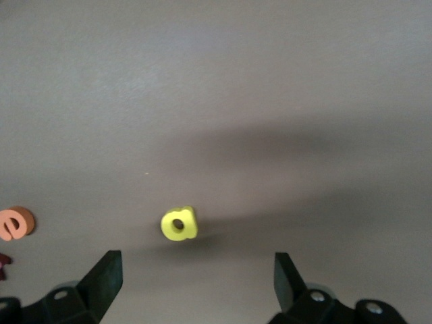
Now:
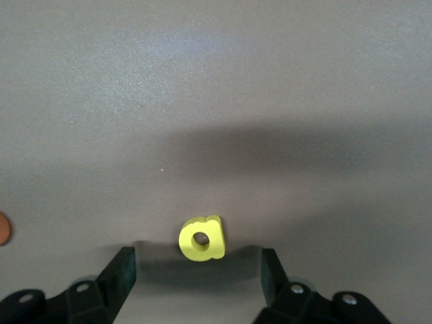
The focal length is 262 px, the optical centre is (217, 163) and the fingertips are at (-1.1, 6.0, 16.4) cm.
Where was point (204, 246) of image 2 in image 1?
[181, 229]
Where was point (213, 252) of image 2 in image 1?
[187, 234]
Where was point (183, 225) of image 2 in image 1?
[164, 214]
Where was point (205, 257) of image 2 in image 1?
[181, 237]
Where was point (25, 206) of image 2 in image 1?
[44, 204]
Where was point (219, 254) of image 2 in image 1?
[192, 235]
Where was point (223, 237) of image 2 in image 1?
[195, 222]
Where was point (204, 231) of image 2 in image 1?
[179, 218]
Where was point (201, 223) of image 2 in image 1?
[177, 212]
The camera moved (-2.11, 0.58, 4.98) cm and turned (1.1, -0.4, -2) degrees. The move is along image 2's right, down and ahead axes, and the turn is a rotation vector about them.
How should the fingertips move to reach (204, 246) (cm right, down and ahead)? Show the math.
Match in image 1: (181, 229)
Lens distortion: small
Corrected for the turn = (181, 229) rotated by (-1.1, 0.4, 2) degrees = (180, 233)
Shift in x = 180 - 204 = -24 px
Pixels from centre = 180 - 217 = -37 px
Depth = (focal length * move right - pixels from centre * move ahead) / shift = (262 * (-2.11) - (-37) * 4.98) / (-24) = (-552.82 - (-184.26)) / (-24) = -368.56 / (-24) = 15.4 cm
Right of the camera = (x - centre x) * depth / focal length = (204 - 217) * 15.4 / 262 = -0.8 cm
Down from the camera = (y - centre y) * depth / focal length = (246 - 163) * 15.4 / 262 = 4.9 cm
From the fingertips = (right, down, depth) - fingertips = (-0.8, 4.9, 15.4) - (-1.1, 6.0, 16.4) = (0.3, -1.1, -1.0) cm
Between the fingers? maybe
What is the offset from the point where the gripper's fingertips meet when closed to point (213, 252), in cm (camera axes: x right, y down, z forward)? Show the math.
Match in image 1: (187, 234)
Lens distortion: small
Corrected for the turn = (187, 234) rotated by (-1.1, 0.4, 2) degrees = (186, 238)
Shift in x = 186 - 213 = -27 px
Pixels from centre = 186 - 217 = -31 px
Depth = (focal length * move right - pixels from centre * move ahead) / shift = (262 * (-2.11) - (-31) * 4.98) / (-27) = (-552.82 - (-154.38)) / (-27) = -398.44 / (-27) = 14.8 cm
Right of the camera = (x - centre x) * depth / focal length = (213 - 217) * 14.8 / 262 = -0.2 cm
Down from the camera = (y - centre y) * depth / focal length = (252 - 163) * 14.8 / 262 = 5.0 cm
From the fingertips = (right, down, depth) - fingertips = (-0.2, 5.0, 14.8) - (-1.1, 6.0, 16.4) = (0.9, -1.0, -1.6) cm
Between the fingers? maybe
